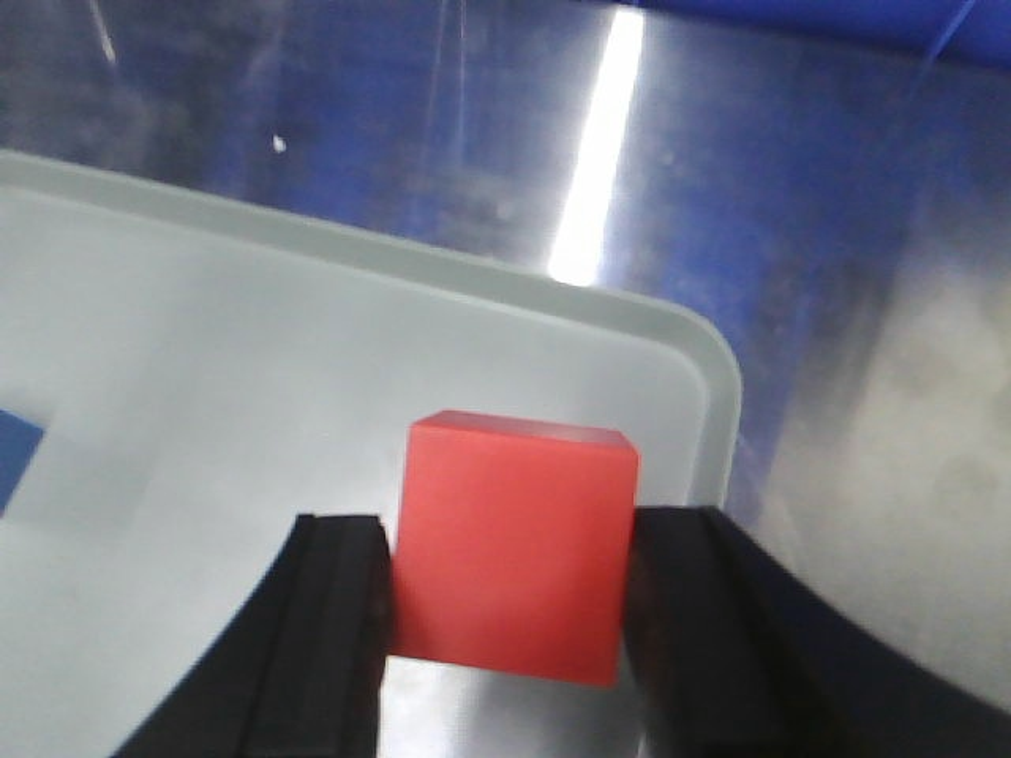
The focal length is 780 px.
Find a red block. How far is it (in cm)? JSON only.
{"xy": [514, 532], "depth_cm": 10.8}
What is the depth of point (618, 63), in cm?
35.9
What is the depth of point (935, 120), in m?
0.34
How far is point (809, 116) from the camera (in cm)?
34.2
